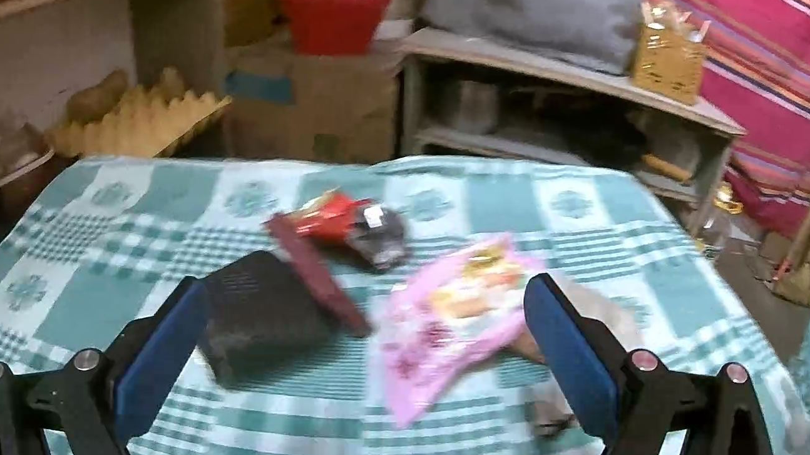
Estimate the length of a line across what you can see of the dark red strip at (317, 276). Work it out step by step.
Real size ≈ 9.4 cm
Edges: (273, 215), (360, 336)
Size in pixels = √((360 - 273)² + (336 - 215)²) = 149 px
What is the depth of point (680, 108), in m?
0.553
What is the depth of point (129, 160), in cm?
38.9
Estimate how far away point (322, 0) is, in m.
0.663
